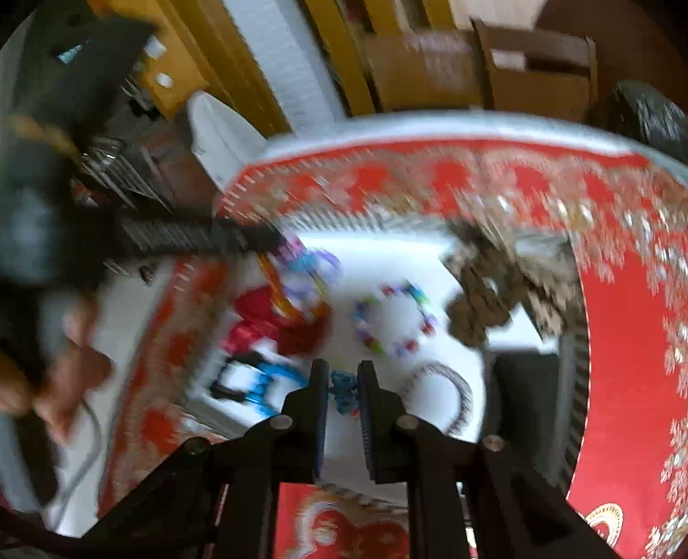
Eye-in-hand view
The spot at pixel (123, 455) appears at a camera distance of 0.23 m.
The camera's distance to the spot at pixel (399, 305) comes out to 0.24 m.
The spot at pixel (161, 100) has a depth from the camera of 0.84 m.
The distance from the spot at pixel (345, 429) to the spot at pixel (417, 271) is 0.15 m.
